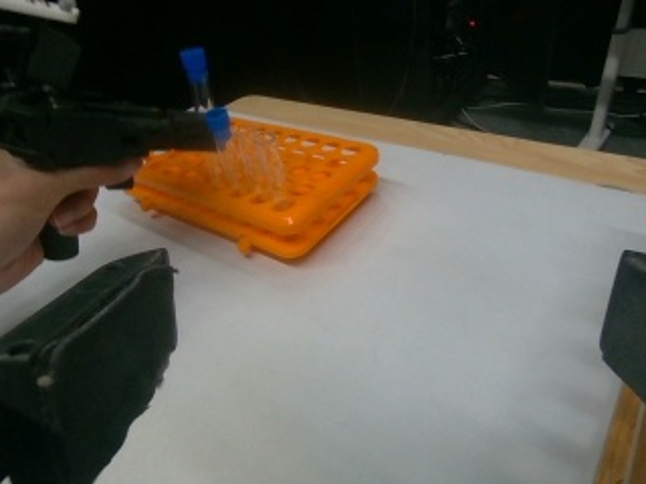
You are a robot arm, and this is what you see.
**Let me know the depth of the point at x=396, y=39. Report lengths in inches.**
approximately 57.0 in

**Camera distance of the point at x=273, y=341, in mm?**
approximately 287 mm

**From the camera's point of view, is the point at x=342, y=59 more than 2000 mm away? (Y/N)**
N

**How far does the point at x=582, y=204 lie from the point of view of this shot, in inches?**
approximately 13.5 in

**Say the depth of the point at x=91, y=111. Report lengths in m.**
approximately 0.269 m

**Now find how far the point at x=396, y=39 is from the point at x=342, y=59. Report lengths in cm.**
approximately 21.0 cm

